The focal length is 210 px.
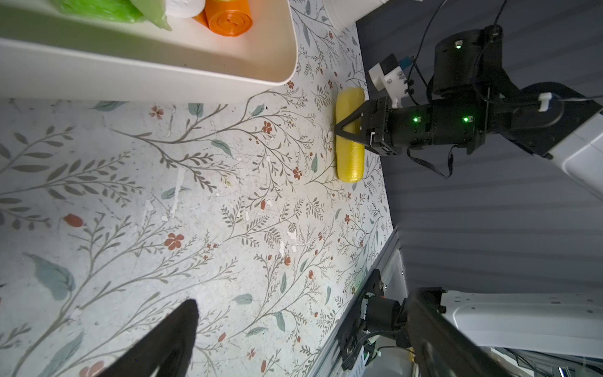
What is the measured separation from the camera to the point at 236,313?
0.217 metres

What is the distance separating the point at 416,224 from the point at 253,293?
0.556m

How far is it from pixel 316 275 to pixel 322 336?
0.286 ft

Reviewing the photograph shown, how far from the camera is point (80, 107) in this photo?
142mm

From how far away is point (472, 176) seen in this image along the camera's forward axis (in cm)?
52.0

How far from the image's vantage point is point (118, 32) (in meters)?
0.159

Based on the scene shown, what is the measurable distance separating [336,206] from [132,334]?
0.310 metres

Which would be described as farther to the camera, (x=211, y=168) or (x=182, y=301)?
(x=211, y=168)

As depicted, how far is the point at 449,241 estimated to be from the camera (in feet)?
1.929

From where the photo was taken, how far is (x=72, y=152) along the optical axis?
0.450 ft

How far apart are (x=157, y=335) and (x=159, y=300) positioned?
11.8 cm

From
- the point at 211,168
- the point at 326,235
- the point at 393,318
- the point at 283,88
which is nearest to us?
the point at 211,168

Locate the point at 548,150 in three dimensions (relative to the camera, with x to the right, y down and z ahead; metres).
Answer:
(0.262, -0.038, 0.225)

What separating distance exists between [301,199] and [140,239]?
0.197m

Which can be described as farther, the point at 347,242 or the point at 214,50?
the point at 347,242

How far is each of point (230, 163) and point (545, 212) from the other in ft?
2.134

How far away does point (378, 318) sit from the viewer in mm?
390

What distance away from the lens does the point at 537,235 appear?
0.479 m

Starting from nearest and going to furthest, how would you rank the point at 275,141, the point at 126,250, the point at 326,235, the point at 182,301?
the point at 126,250 → the point at 182,301 → the point at 275,141 → the point at 326,235

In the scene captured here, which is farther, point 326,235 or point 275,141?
point 326,235

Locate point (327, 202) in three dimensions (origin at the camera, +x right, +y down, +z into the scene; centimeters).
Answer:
(4.6, 2.2, 36.8)

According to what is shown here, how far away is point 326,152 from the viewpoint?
1.245 ft

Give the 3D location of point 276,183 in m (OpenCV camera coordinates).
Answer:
(-0.032, -0.006, 0.276)
